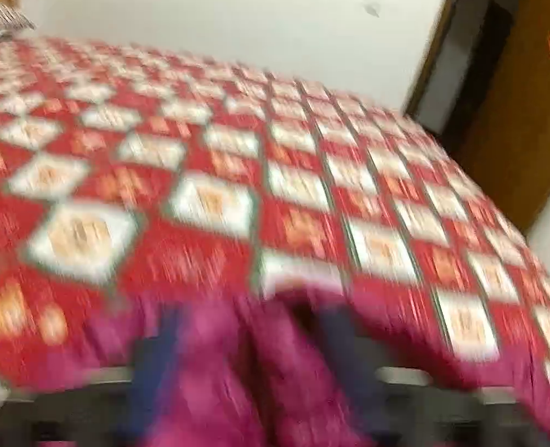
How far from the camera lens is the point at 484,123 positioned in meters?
2.159

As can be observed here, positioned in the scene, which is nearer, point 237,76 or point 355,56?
point 237,76

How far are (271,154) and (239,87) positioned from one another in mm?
372

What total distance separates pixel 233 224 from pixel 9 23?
4.248ft

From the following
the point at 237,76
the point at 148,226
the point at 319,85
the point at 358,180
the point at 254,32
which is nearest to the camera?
the point at 148,226

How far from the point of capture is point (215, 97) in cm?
63.9

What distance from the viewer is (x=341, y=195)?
0.440 meters

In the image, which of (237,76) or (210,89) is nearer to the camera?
(210,89)

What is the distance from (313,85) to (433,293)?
2.937ft

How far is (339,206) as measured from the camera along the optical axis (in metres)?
0.413

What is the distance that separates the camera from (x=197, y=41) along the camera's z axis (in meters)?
1.637

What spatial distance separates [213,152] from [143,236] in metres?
0.193

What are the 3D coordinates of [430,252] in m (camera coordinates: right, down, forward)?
(0.196, 0.036, 0.391)

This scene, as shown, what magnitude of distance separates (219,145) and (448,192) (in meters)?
0.434

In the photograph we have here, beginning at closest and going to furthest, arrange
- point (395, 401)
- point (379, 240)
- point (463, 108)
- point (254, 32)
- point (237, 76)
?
1. point (395, 401)
2. point (379, 240)
3. point (237, 76)
4. point (254, 32)
5. point (463, 108)

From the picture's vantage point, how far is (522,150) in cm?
178.2

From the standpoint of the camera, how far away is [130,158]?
360 millimetres

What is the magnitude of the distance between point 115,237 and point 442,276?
0.346 metres

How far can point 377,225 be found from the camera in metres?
0.403

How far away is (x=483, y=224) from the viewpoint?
1.728ft

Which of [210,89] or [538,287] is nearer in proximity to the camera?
[538,287]

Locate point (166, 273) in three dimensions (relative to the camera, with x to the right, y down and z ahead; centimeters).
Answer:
(-8.2, 3.9, 24.5)

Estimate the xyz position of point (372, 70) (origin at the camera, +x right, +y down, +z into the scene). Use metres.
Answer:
(0.603, -0.920, 1.836)
